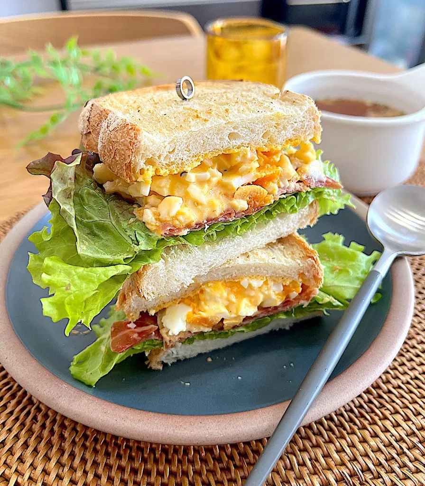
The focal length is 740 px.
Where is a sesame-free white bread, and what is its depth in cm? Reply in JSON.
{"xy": [193, 126], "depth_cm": 33.2}
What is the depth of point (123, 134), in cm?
32.4
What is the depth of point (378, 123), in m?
0.419
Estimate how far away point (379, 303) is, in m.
0.355
